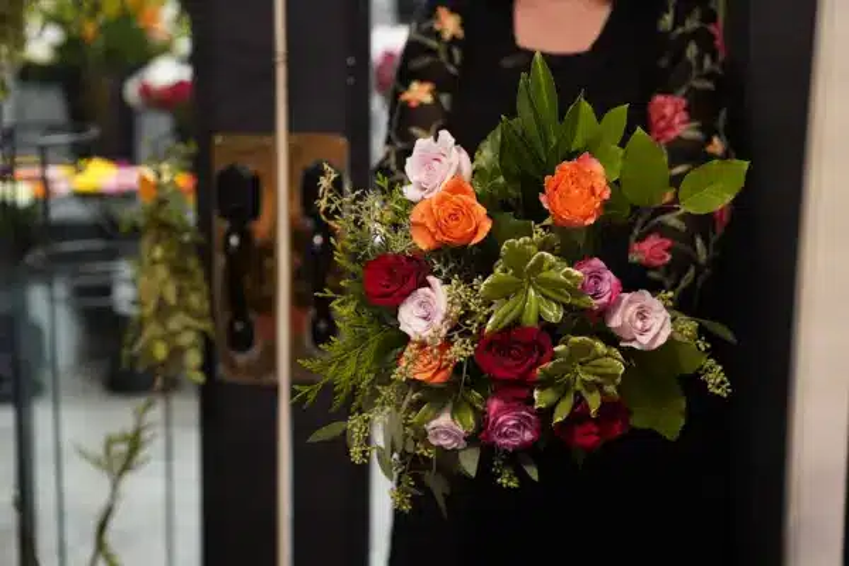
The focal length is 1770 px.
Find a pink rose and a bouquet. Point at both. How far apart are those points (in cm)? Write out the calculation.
Pink rose: at (435, 166), depth ≈ 143.6 cm
Bouquet: at (508, 297), depth ≈ 140.6 cm
Difference across the image ≈ 12.2 cm
Depth difference = 143.6 − 140.6 = 3.0 cm
Straight-line distance = √(difference across the image² + depth difference²) = √(12.2² + 3.0²) = 12.6 cm
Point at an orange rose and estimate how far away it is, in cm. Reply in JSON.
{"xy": [450, 218], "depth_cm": 140.1}
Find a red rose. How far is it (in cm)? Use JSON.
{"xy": [514, 353], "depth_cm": 139.7}
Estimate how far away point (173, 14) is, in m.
2.12
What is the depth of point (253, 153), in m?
2.12
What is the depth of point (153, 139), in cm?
213.7
